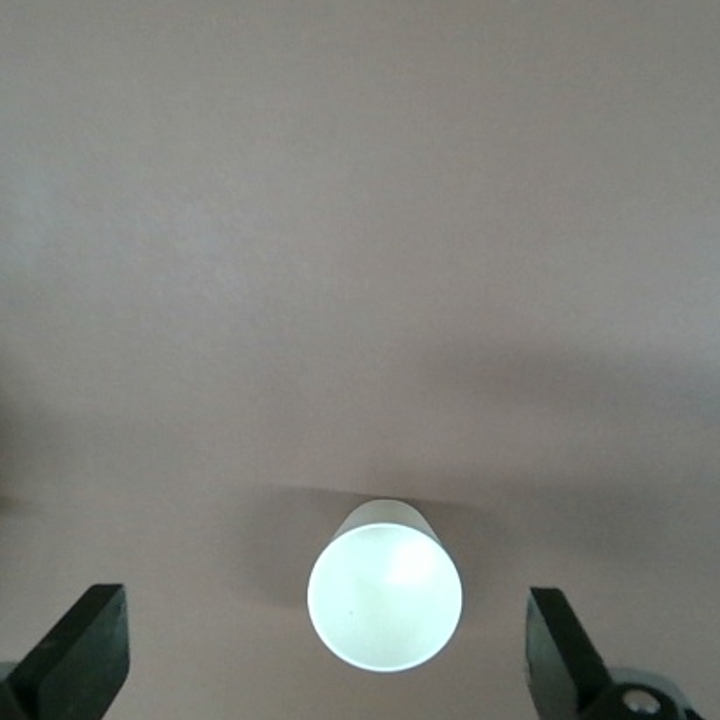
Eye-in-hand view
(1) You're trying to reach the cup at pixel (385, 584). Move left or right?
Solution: Right
